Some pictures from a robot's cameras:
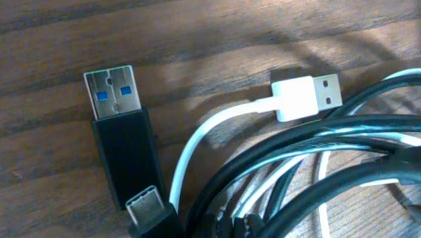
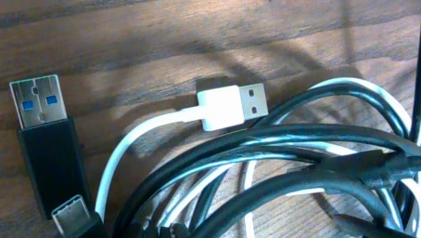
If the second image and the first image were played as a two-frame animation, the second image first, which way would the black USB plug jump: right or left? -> Right
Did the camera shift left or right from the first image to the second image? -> Right
